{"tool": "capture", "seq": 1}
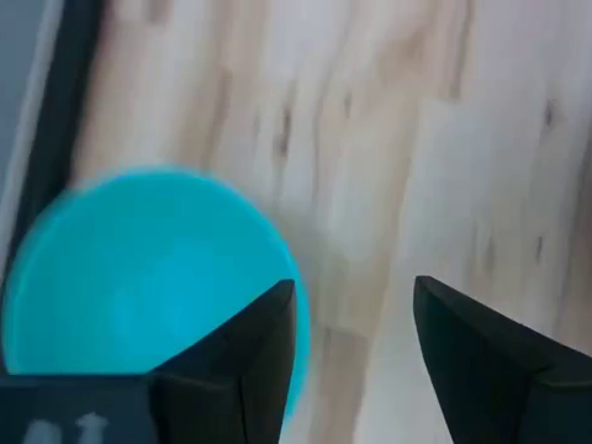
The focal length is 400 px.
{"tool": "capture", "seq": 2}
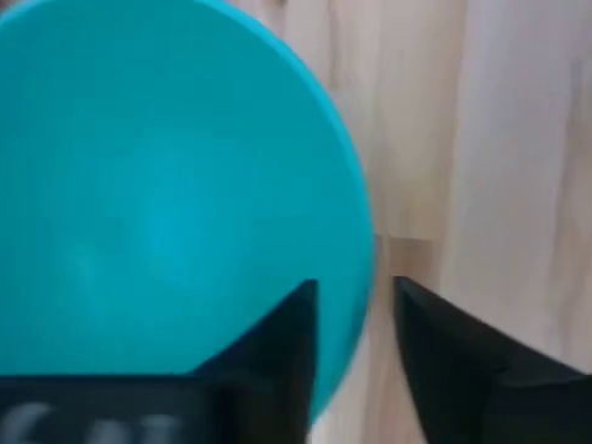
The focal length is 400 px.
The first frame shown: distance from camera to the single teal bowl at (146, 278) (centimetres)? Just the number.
23.6

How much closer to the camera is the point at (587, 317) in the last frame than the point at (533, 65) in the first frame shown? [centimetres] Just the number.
7.0

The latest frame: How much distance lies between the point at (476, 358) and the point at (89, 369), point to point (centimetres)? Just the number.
14.8

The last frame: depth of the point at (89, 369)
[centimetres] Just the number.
15.6

